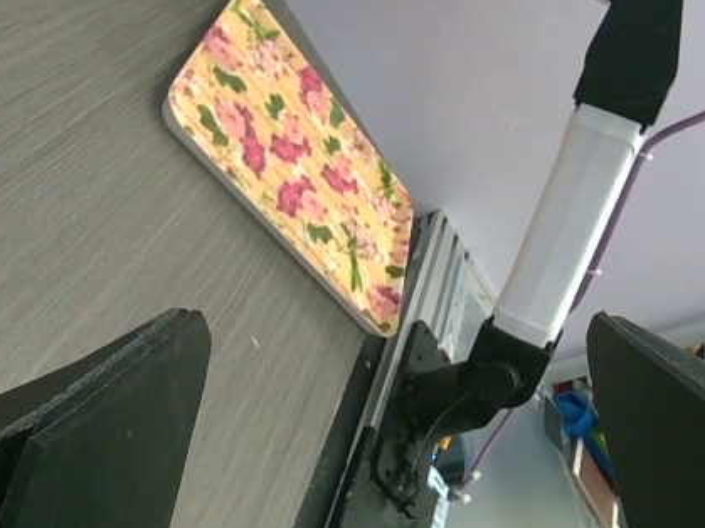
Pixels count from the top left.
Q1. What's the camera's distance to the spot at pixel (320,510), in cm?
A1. That's 50.0 centimetres.

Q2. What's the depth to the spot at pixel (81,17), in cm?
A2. It's roughly 44.9 centimetres from the lens.

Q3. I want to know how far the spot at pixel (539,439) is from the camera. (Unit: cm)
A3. The camera is 87.2 centimetres from the spot at pixel (539,439).

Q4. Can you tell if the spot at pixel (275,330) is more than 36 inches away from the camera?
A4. no

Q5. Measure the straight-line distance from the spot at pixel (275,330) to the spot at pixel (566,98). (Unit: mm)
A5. About 444 millimetres apart.

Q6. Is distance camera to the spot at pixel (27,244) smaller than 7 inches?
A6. no

